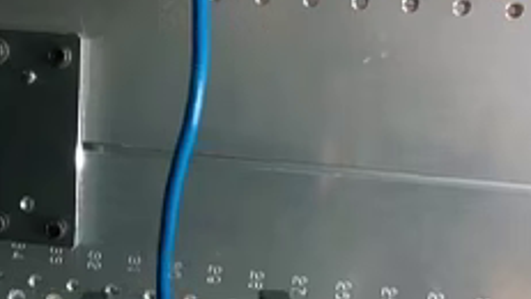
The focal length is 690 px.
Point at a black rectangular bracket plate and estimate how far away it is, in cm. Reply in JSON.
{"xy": [26, 65], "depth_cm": 31.7}
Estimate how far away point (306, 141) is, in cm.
30.6
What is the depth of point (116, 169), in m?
0.326
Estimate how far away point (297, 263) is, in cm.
32.0
